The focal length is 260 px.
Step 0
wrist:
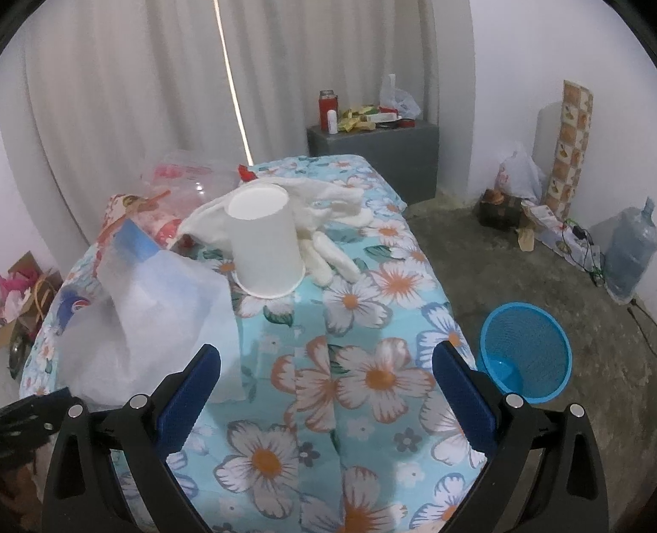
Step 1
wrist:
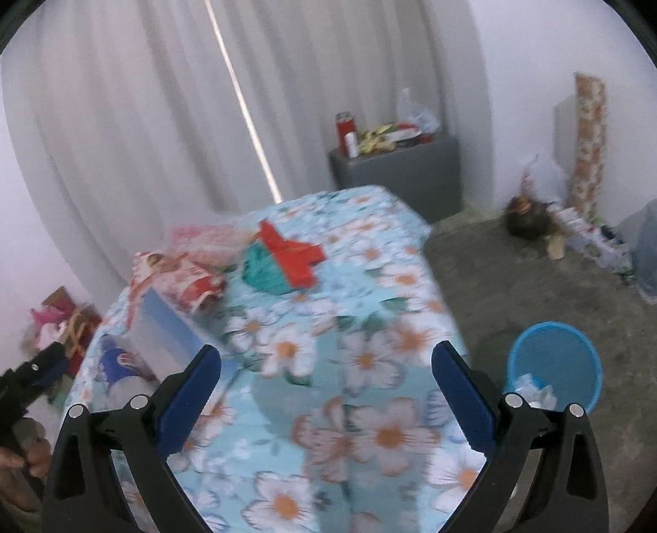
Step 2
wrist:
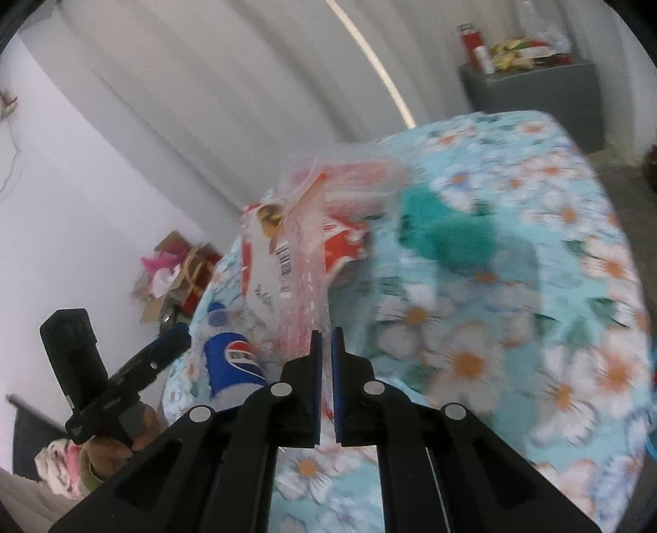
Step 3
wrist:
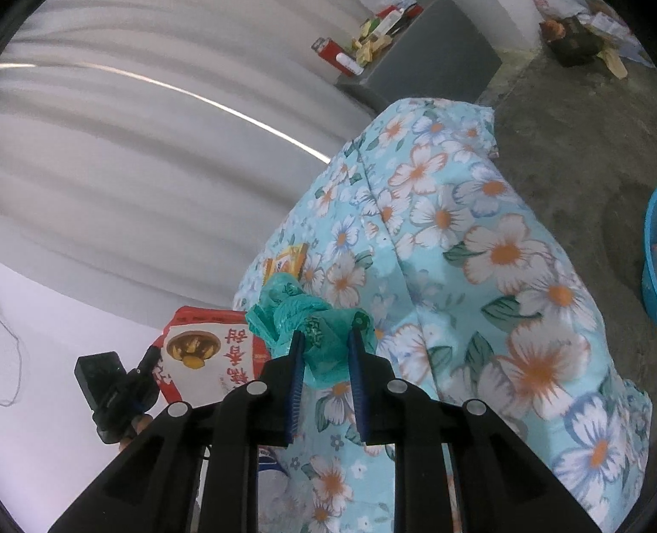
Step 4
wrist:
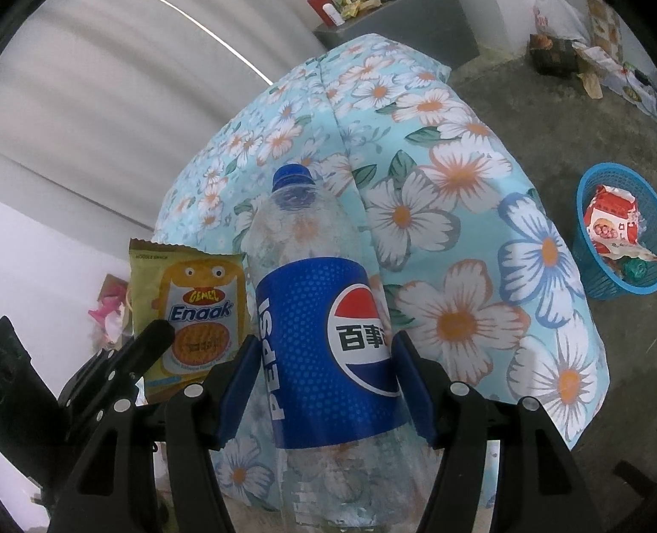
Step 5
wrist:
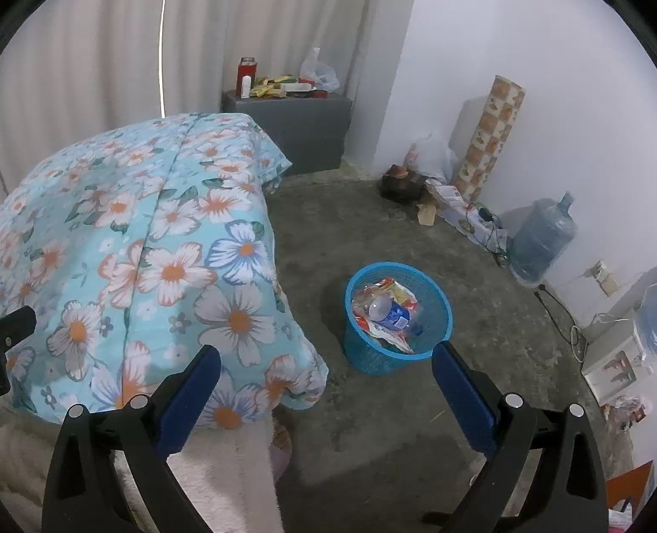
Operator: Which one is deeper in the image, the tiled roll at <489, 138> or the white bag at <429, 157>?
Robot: The white bag
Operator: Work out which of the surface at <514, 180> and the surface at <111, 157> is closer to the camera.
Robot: The surface at <111, 157>
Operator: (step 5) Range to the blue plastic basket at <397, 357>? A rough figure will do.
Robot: 0.48 m
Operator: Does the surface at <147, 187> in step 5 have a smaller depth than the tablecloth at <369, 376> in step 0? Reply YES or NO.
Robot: NO
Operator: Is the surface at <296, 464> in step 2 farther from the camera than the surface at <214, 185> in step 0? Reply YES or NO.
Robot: NO
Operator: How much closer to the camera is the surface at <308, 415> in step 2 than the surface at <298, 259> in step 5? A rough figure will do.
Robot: 0.82 m
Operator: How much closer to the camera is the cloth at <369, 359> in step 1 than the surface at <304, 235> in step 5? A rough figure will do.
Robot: 0.75 m
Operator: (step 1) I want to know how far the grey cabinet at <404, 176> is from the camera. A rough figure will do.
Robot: 1.02 m
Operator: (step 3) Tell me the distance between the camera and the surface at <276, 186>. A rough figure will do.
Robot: 1.11 m
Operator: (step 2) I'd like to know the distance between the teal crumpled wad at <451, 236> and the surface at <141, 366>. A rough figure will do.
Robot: 0.25 m
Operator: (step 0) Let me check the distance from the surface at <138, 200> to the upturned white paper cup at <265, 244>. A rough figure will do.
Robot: 0.21 m
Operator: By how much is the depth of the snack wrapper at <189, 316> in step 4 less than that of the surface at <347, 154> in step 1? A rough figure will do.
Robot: 0.92 m
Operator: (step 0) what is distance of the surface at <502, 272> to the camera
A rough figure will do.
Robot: 0.86 m
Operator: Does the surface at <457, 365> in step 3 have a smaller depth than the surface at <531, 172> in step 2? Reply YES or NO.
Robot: YES
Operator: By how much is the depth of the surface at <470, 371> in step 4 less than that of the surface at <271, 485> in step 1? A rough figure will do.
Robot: 0.04 m
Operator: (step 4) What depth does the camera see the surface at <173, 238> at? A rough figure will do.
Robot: 0.38 m
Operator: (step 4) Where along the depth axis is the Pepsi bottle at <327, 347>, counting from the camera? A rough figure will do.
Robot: 0.10 m
